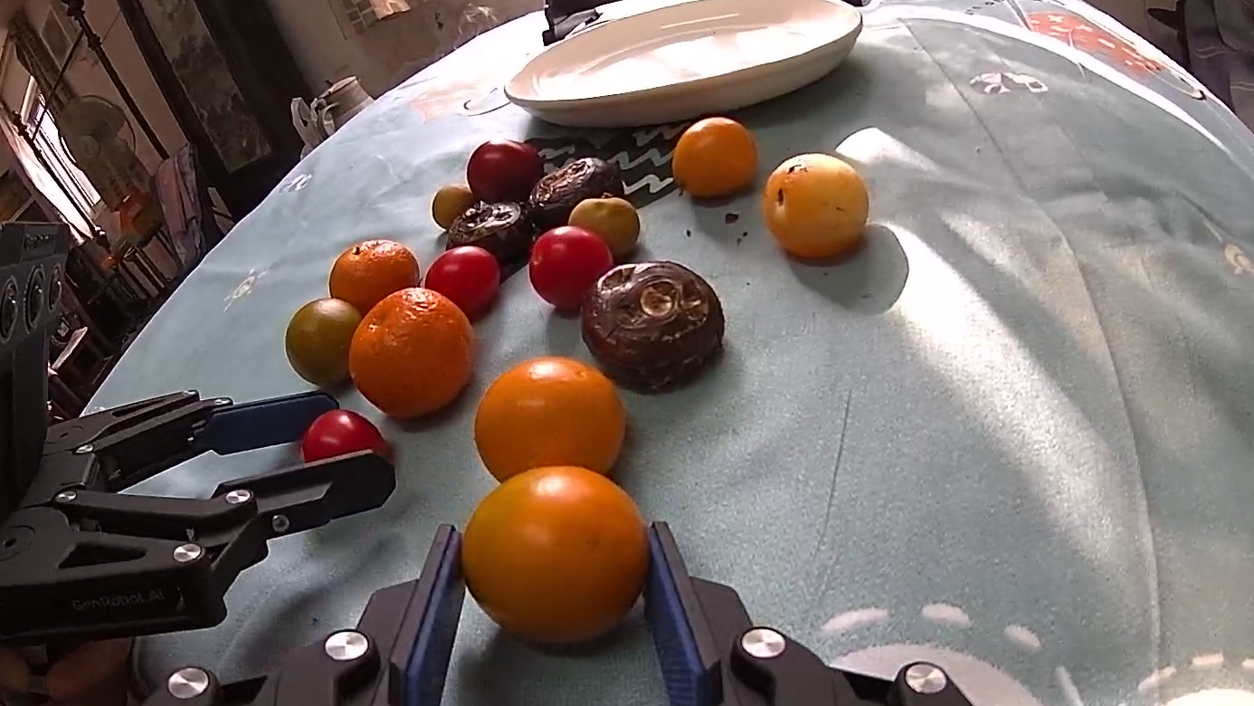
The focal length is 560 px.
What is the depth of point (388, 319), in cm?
18.2
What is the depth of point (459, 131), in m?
0.424
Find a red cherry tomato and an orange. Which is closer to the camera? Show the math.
Red cherry tomato: at (566, 263), depth ≈ 19.1 cm
Orange: at (556, 553), depth ≈ 10.0 cm
Depths: 10.0 < 19.1
Answer: orange
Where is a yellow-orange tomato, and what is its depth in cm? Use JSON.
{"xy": [813, 202], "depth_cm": 16.1}
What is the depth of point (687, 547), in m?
0.124
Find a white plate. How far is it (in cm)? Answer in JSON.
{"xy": [692, 59], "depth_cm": 34.9}
